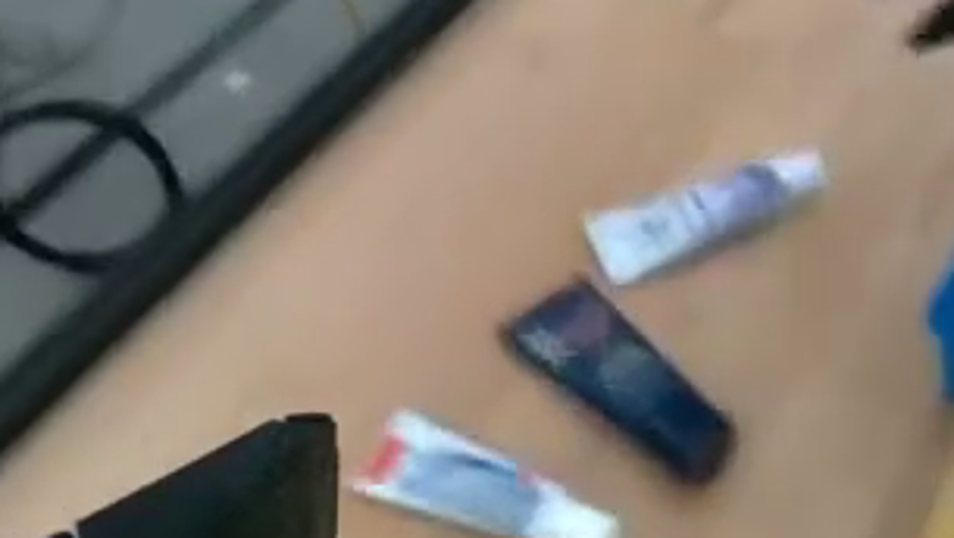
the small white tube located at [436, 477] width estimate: 2.7 cm
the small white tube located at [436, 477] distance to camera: 36.4 cm
